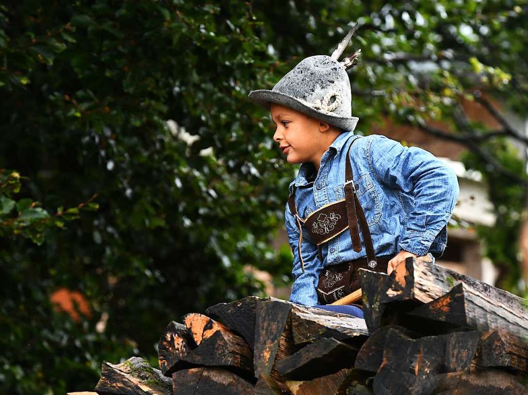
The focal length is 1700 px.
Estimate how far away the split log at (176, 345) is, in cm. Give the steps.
Edge pixels: (189, 330), (158, 365)
Actual span ≈ 14.9 cm
Span in the image = √((189 − 158)² + (365 − 330)²) = 47 px
Depth = focal length × actual span ÷ span in the image = 1700 × 14.9 ÷ 47 = 538.9 cm
